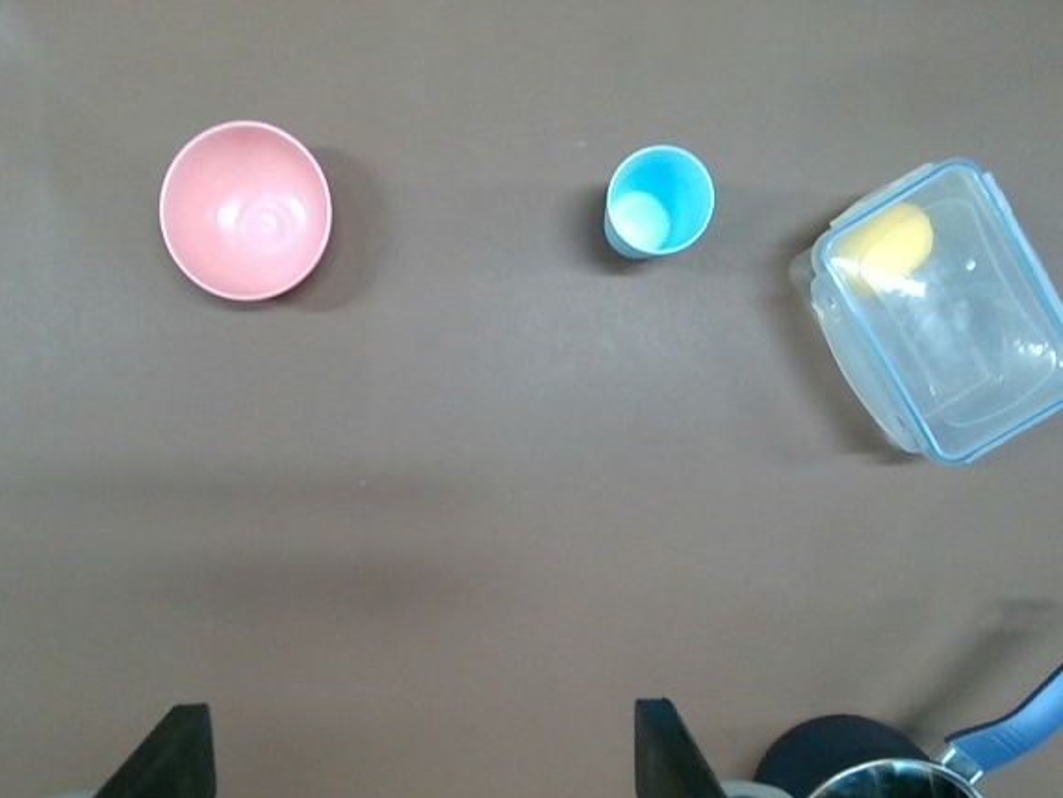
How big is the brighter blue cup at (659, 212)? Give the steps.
Real size: about 9.0 cm
Edges: (659, 145), (659, 255)
Size in the image = 255 - 145 = 110 px
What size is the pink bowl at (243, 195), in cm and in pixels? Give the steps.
Real size: about 13.5 cm
Edges: (245, 121), (245, 299)
Size in the image = 299 - 121 = 178 px
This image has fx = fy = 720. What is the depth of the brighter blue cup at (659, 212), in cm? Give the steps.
Distance = focal length * real size / size in the image = 720 * 9.0 / 110 = 58.9 cm
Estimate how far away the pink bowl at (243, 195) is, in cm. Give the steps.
Distance = focal length * real size / size in the image = 720 * 13.5 / 178 = 54.6 cm
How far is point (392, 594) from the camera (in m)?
0.63
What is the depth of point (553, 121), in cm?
58.4
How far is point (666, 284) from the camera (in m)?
0.59
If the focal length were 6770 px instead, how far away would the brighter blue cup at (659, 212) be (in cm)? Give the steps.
Distance = focal length * real size / size in the image = 6770 * 9.0 / 110 = 553.9 cm
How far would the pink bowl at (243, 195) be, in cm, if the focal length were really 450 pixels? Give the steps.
Distance = focal length * real size / size in the image = 450 * 13.5 / 178 = 34.1 cm
